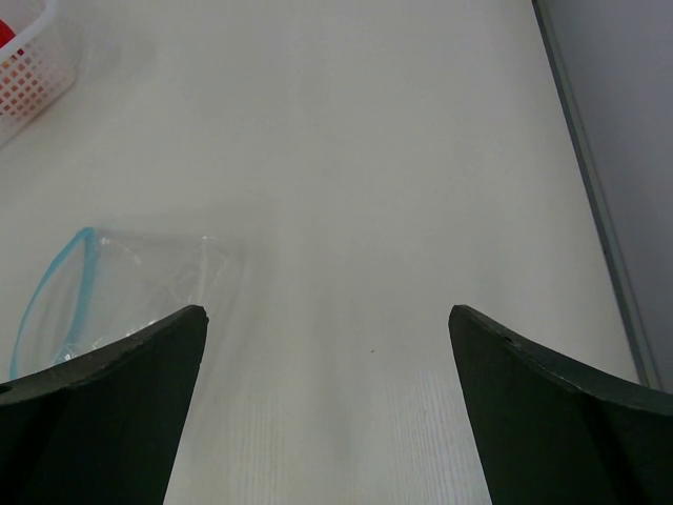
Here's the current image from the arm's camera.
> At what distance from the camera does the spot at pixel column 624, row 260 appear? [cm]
Close to 42.2 cm.
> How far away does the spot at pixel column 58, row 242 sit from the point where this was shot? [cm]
Depth: 44.9 cm.
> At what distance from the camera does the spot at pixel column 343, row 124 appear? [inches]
Estimated at 19.4 in.
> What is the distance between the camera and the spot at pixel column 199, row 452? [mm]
Looks like 373 mm.
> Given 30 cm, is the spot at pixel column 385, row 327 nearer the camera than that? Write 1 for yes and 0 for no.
0
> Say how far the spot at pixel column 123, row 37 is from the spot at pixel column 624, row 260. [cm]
The distance is about 67.1 cm.
